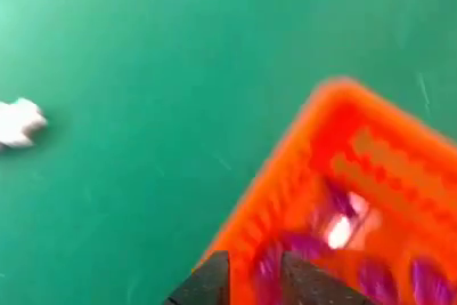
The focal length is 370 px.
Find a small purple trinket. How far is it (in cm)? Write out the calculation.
Pixel: (435, 290)
Edges: (416, 300), (442, 273)
Size in the image = sqrt((442 - 416)**2 + (300 - 273)**2) = 37 px
True size ~ 1.6 cm
Distance = focal length * true size / size in the image = 370 * 1.6 / 37 = 16.0 cm
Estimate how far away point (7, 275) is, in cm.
17.7
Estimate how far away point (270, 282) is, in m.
0.164
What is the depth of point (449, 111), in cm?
16.8
